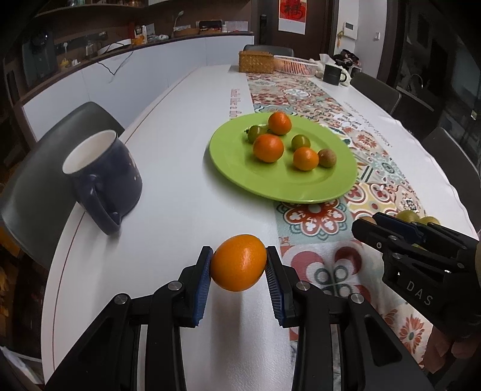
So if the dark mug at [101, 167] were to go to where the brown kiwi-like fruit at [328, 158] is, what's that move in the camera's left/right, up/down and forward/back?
0.255 m right / 0.028 m up / 0.085 m forward
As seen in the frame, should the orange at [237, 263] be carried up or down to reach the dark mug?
up
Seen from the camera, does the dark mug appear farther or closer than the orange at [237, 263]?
farther
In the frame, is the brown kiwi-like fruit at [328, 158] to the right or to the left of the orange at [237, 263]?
right
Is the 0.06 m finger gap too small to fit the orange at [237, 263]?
no
